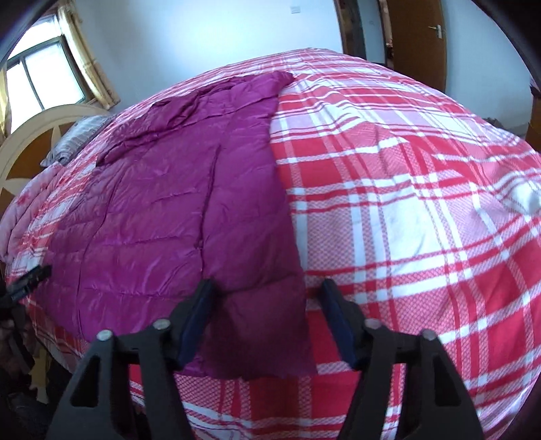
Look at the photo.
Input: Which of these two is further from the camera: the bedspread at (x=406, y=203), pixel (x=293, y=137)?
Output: pixel (x=293, y=137)
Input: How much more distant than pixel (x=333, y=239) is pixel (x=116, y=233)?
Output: 4.6 cm
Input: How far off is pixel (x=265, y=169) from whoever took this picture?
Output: 17.0 cm
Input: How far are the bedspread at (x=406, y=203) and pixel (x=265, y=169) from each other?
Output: 11.6 cm
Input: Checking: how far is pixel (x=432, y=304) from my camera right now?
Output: 8.4 cm
